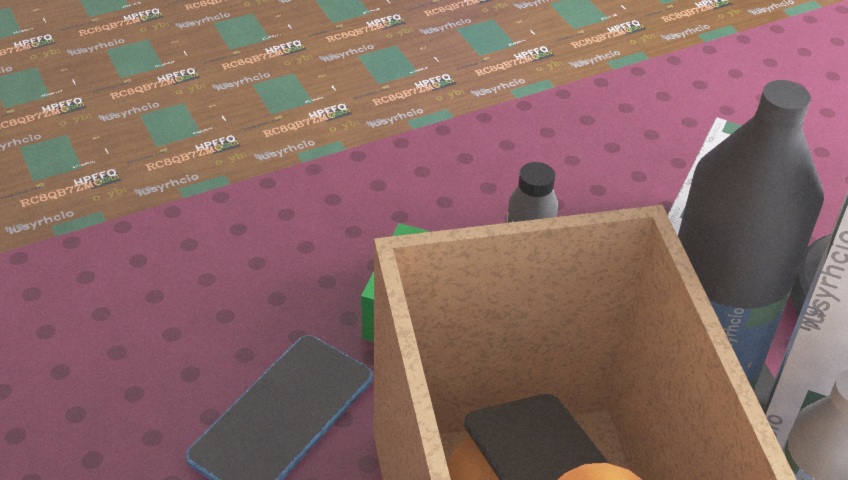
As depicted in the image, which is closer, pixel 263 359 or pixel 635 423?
pixel 635 423

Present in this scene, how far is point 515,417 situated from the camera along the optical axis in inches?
33.41

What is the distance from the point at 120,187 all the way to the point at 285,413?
4.055 feet

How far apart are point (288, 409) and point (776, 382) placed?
14.94 inches

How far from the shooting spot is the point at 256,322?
1020 mm

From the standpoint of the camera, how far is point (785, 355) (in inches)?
35.82

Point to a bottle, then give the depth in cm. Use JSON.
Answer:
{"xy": [754, 220], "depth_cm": 78.3}

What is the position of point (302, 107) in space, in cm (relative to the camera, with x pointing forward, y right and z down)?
(225.4, -23.0, -25.1)

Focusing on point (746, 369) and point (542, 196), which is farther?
point (542, 196)

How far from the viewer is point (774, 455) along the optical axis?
67.3 centimetres

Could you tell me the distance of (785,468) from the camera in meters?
0.667

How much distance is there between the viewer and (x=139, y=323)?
1.015 metres

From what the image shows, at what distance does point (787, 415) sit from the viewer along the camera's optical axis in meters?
0.902

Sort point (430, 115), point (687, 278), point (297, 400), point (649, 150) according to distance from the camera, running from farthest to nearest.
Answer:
point (430, 115) > point (649, 150) > point (297, 400) > point (687, 278)

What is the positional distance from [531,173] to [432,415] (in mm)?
362

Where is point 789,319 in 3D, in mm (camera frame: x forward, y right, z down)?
(1041, 319, 69)

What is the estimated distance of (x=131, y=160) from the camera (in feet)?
6.998

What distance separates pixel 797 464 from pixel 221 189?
1.931ft
